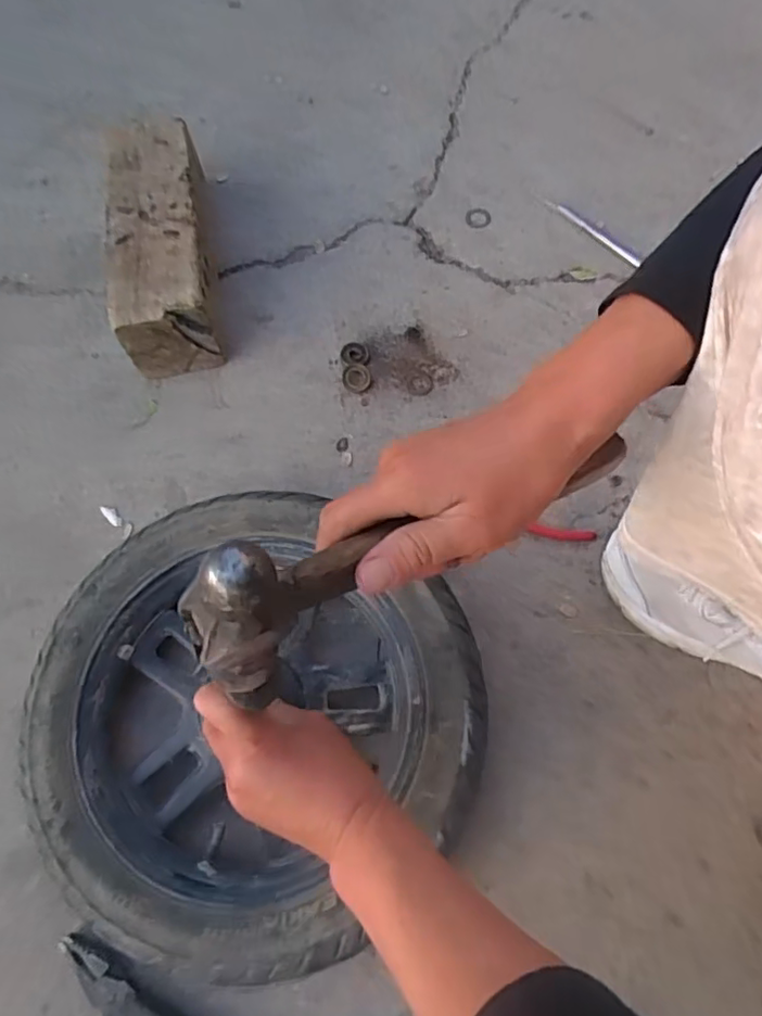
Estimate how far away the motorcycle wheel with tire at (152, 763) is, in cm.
51.5
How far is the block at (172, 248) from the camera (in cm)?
65.8
